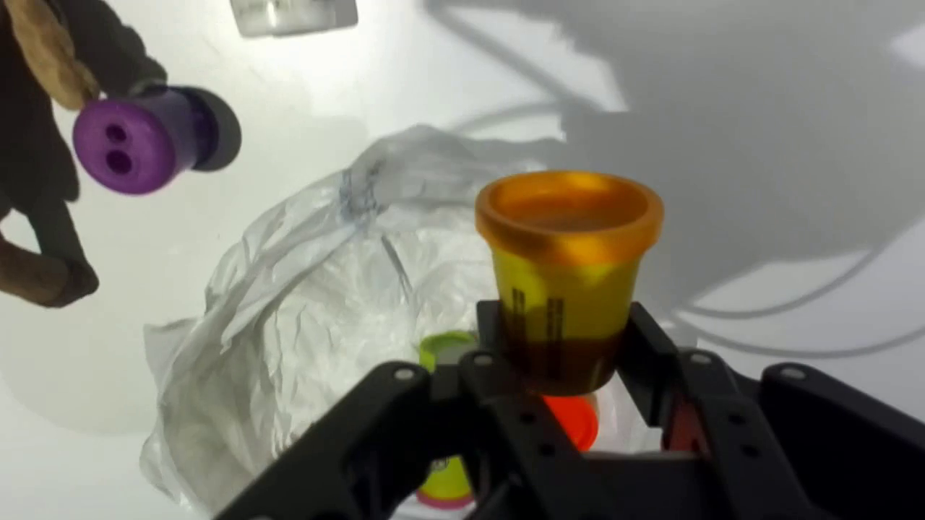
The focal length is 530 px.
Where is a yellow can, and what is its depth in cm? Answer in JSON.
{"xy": [571, 282], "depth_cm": 13.2}
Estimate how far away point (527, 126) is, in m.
0.30
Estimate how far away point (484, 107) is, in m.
0.30
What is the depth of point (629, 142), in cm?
30.5
